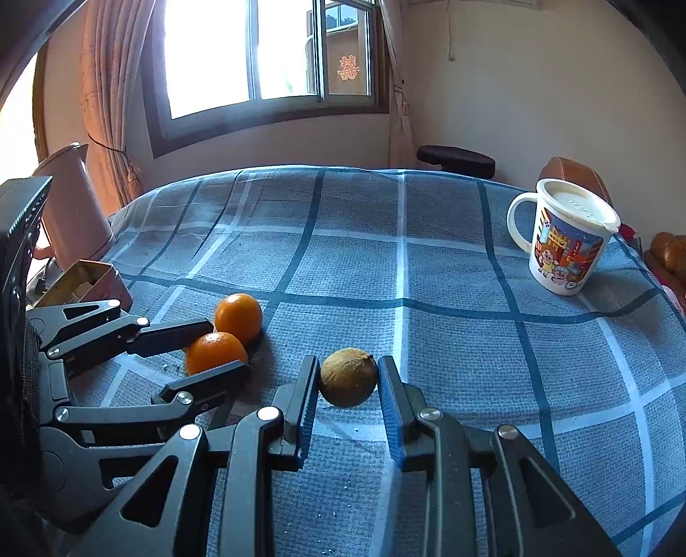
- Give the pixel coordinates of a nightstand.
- This image doesn't seem to have a nightstand in it.
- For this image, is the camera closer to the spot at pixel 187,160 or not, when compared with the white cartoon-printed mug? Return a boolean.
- False
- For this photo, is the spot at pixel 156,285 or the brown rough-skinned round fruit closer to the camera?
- The nearer one is the brown rough-skinned round fruit.
